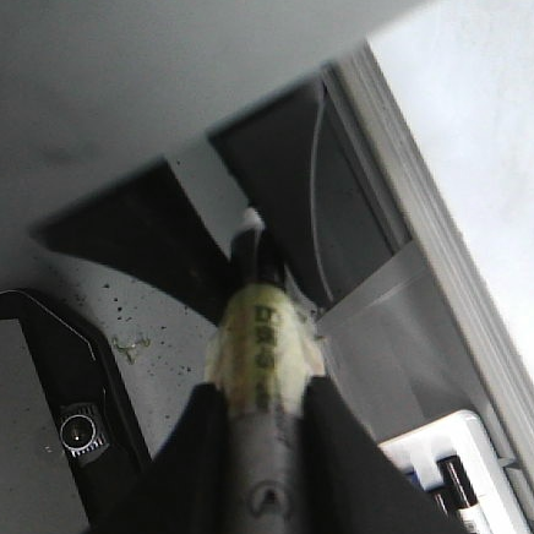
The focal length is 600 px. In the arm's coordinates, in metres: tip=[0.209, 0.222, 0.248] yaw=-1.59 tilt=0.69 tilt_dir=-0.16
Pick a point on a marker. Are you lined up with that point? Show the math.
Marker: pixel (468, 508)
Going straight down, the gripper lands at: (263, 426)
Gap right in the picture ≈ 0.164 m
Gap up in the picture ≈ -0.036 m
Picture right, in the arm's axes = (cos(yaw), sin(yaw)) = (cos(-1.59), sin(-1.59)) = (-0.019, -1.000)
Picture up, in the arm's axes = (-sin(yaw), cos(yaw)) = (1.000, -0.019)
Move = gap right × picture right + gap up × picture up = 0.164 × (-0.019, -1.000) + (-0.036) × (1.000, -0.019) = (-0.039, -0.163) m
Goal = tip + move = (0.209, 0.222) + (-0.039, -0.163) = (0.170, 0.059) m
Length of the move = √((-0.039)² + (-0.163)²) = 0.168 m
Lined up (within 0.02 m)? 0.168 ≥ 0.02, so no
